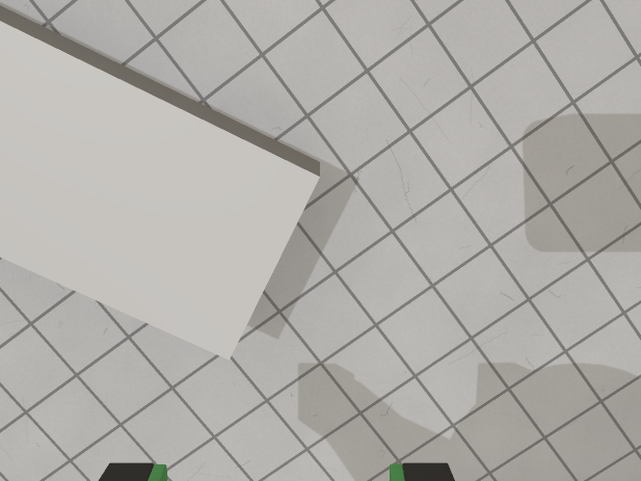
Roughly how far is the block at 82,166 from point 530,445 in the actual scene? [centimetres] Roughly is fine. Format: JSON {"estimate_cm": 16}
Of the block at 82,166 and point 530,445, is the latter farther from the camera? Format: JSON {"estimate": true}
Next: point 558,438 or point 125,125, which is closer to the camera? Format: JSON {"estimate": "point 125,125"}
